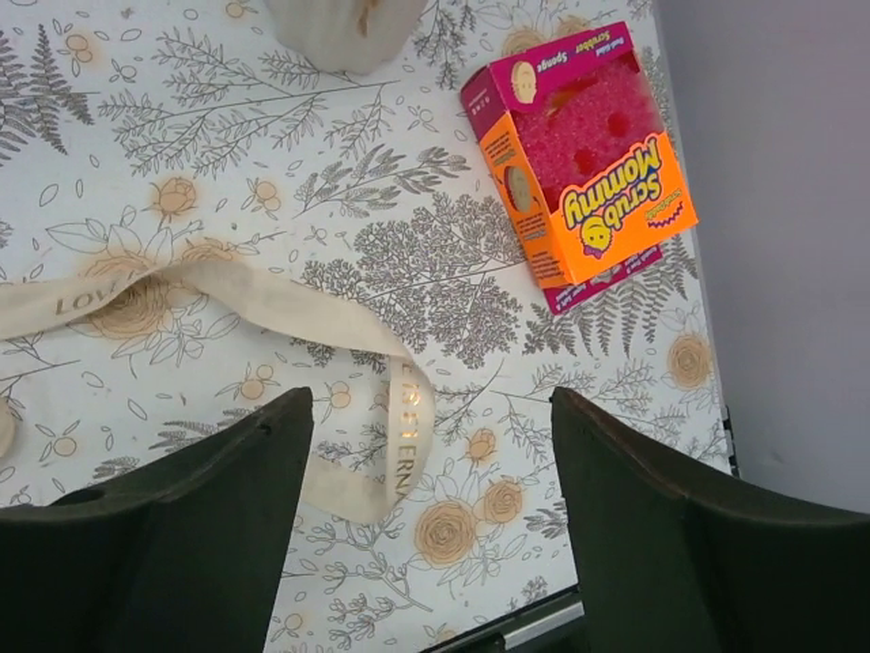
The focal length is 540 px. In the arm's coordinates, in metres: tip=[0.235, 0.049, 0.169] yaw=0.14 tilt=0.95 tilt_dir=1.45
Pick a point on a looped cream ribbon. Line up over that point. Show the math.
Looped cream ribbon: at (286, 306)
Where the gripper would land: (339, 375)
Gap right in the image ≈ -0.030 m
Gap up in the image ≈ 0.038 m
Image right, in the arm's axes = (cos(yaw), sin(yaw)) = (cos(0.14), sin(0.14)) = (0.990, 0.140)
Image up, in the arm's axes = (-sin(yaw), cos(yaw)) = (-0.140, 0.990)
Move = gap right * image right + gap up * image up = -0.030 * (0.990, 0.140) + 0.038 * (-0.140, 0.990) = (-0.035, 0.033) m
Target = tip + move = (0.235, 0.049) + (-0.035, 0.033) = (0.200, 0.082) m
Length of the move = sqrt((-0.035)^2 + 0.033^2) = 0.048 m
Lined up to begin with (within 0.02 m)? 0.048 >= 0.02, so no
